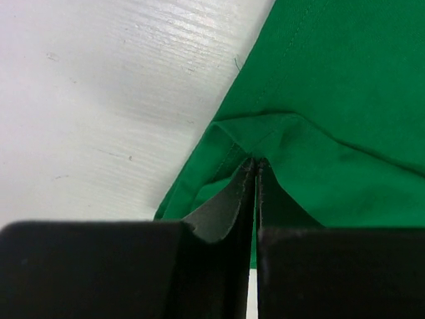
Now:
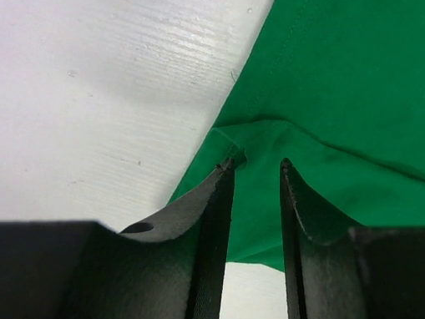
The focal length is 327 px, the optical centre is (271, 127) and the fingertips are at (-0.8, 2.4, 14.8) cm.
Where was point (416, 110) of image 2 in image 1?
out of view
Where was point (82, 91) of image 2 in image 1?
[64, 76]
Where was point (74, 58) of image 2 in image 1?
[54, 39]
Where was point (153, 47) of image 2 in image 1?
[145, 27]
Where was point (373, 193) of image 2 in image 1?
[390, 197]
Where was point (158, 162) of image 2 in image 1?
[151, 157]
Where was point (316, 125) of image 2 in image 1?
[329, 121]
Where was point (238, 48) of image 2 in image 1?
[244, 31]
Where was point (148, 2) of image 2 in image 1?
out of view
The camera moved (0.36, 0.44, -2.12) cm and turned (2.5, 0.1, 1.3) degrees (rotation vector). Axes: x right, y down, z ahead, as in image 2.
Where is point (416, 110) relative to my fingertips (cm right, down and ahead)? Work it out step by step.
In image 1: out of view, so can't triangulate
Depth by eye ≈ 17.4 cm
Right of the camera = (x − centre x) × depth / focal length = (416 − 271) × 17.4 / 327 = 7.7 cm
Down from the camera = (y − centre y) × depth / focal length = (110 − 127) × 17.4 / 327 = -0.9 cm
Offset = (right, down, depth) − fingertips = (7.7, -0.9, 17.4) − (-0.8, 2.4, 14.8) = (8.5, -3.3, 2.6) cm
If I closed now, would that point be between the fingertips? no
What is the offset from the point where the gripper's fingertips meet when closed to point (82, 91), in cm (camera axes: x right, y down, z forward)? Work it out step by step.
In image 1: (64, 76)
Lens distortion: small
Corrected for the turn = (64, 76) rotated by (-2.5, -0.1, -1.3) degrees = (63, 95)
Disparity in x = 63 − 82 = -19 px
Pixels from centre = 63 − 271 = -208 px
Depth = (focal length × move right − pixels from centre × move ahead) / disparity = (327 × 0.36 − (-208) × (-2.12)) / (-19) = (117.72 − 440.96) / (-19) = -323.24 / (-19) = 17.0 cm
Right of the camera ≈ -10.0 cm
Down from the camera ≈ -1.9 cm
Offset = (right, down, depth) − fingertips = (-10.0, -1.9, 17.0) − (-0.8, 2.4, 14.8) = (-9.2, -4.3, 2.2) cm
If I closed now, would that point be between the fingertips? no
